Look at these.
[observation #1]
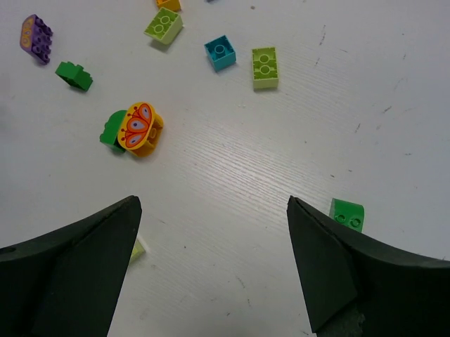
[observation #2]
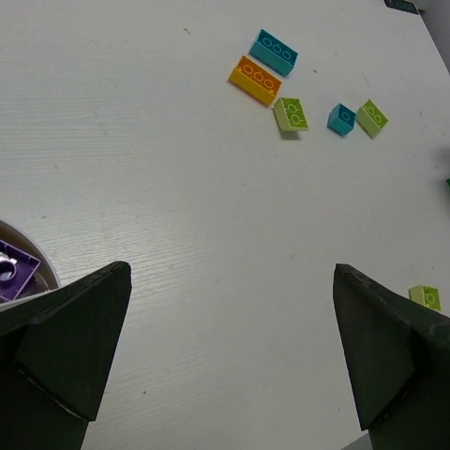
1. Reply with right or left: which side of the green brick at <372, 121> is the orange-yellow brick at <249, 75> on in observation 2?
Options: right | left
left
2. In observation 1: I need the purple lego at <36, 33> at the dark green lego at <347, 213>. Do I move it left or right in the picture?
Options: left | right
right
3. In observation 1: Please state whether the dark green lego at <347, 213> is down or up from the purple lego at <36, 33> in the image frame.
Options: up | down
down
